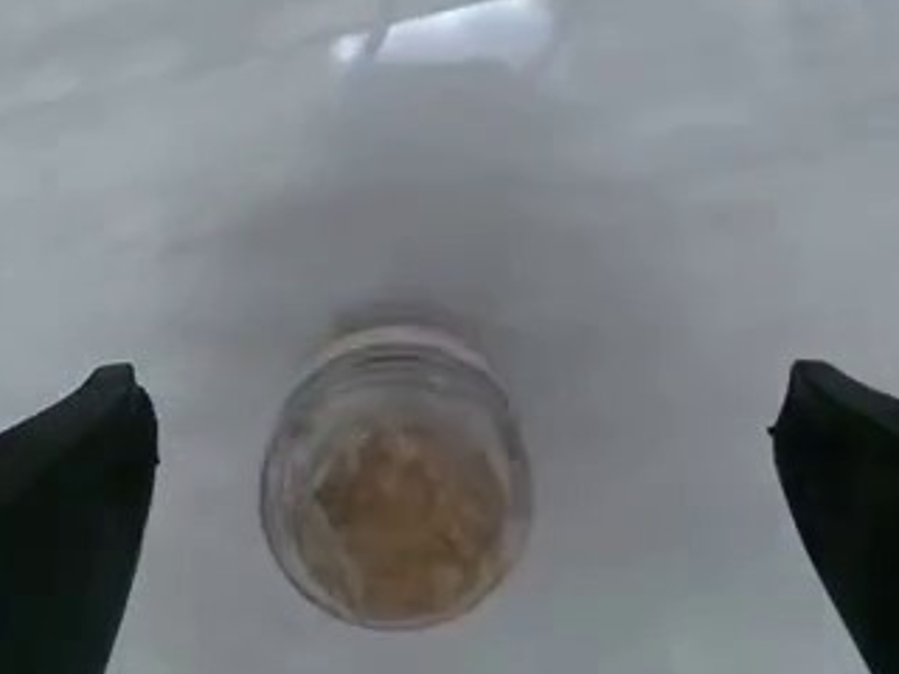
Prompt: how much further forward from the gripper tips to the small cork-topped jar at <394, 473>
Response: 0.010 metres

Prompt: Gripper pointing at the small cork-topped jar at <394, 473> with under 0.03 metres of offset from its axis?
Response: yes

